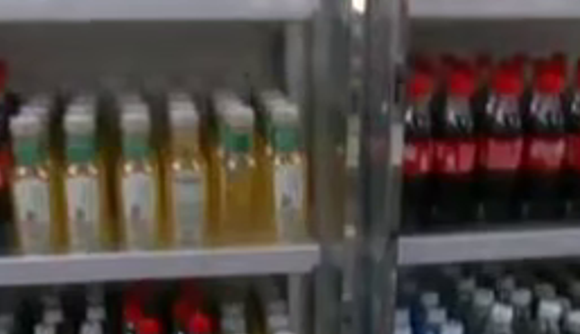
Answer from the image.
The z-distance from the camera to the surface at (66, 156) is 40.7 inches.
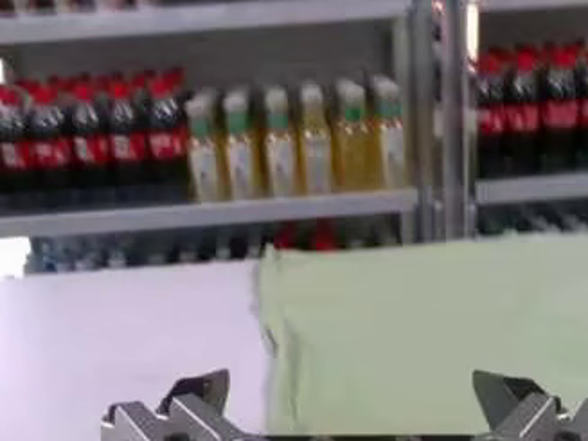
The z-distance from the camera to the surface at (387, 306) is 17.8 inches.
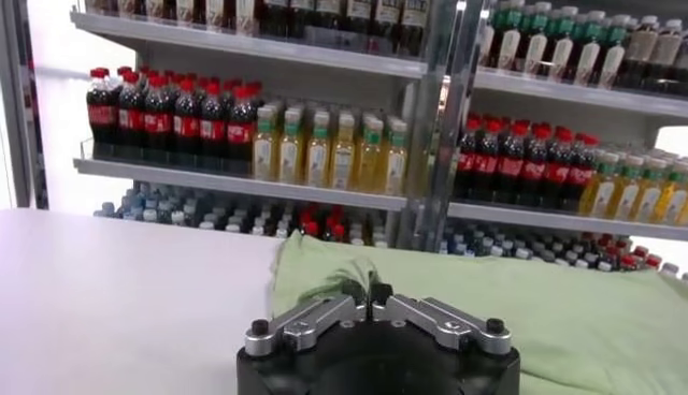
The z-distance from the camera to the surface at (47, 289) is 11.7 inches.
